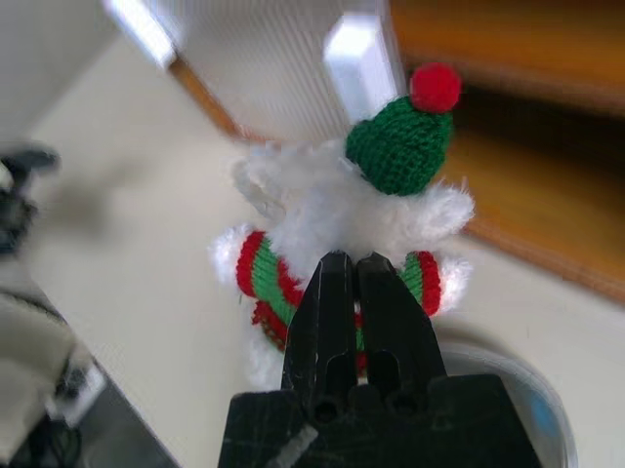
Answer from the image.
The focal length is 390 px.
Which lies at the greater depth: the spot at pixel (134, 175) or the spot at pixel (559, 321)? The spot at pixel (134, 175)
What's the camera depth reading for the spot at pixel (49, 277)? 43.2 cm
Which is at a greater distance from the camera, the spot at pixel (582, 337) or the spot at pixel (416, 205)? The spot at pixel (582, 337)
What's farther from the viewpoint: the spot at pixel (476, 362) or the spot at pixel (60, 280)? The spot at pixel (60, 280)
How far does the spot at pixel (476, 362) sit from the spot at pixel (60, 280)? 42.8 cm
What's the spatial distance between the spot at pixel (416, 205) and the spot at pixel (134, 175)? 43.1 cm
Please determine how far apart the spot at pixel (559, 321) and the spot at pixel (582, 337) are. 1.6 cm
